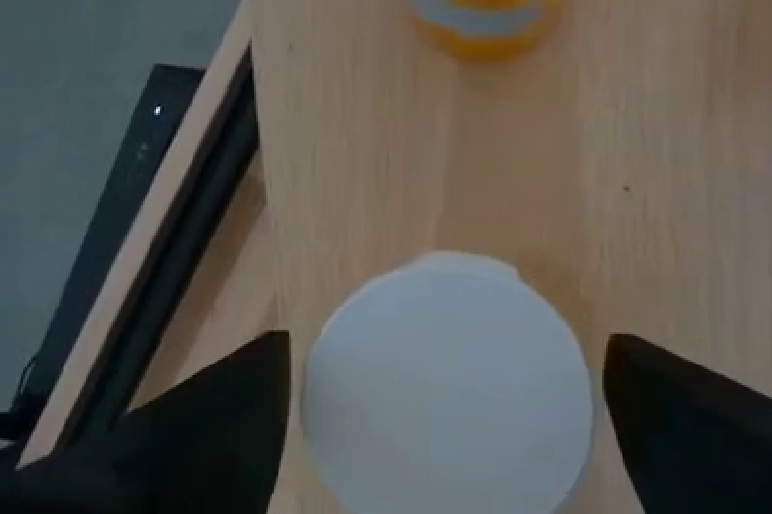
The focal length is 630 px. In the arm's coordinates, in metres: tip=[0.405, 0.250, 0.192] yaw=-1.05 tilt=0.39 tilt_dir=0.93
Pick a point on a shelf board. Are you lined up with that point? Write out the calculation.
Shelf board: at (692, 194)
Where the gripper would land: (461, 367)
Gap right in the image ≈ 0.052 m
Gap up in the image ≈ 0.035 m
Image right, in the arm's axes = (cos(yaw), sin(yaw)) = (cos(-1.05), sin(-1.05)) = (0.498, -0.867)
Image up, in the arm's axes = (-sin(yaw), cos(yaw)) = (0.867, 0.498)
Move = gap right · image right + gap up · image up = 0.052 · (0.498, -0.867) + 0.035 · (0.867, 0.498) = (0.056, -0.028) m
New position = tip + move = (0.405, 0.250) + (0.056, -0.028) = (0.461, 0.222) m
Distance to move = √(0.056² + (-0.028)²) = 0.063 m
Lined up (within 0.02 m)? 0.063 ≥ 0.02, so no
